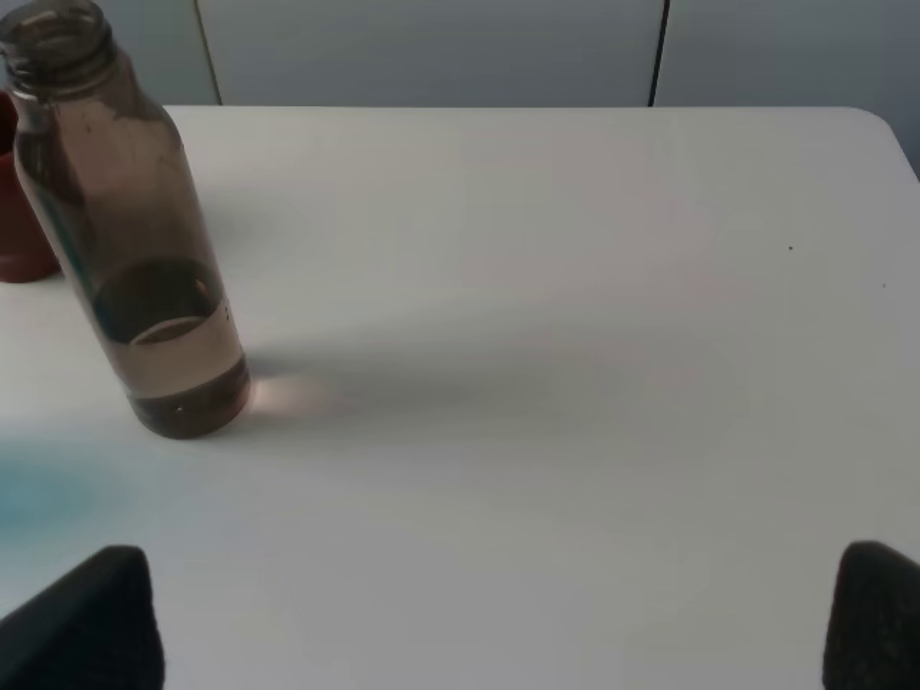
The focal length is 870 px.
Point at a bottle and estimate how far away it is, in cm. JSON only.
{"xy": [127, 230], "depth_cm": 35.7}
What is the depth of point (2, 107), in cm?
52.9
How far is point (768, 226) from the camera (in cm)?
56.1
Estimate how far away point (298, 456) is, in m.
0.449
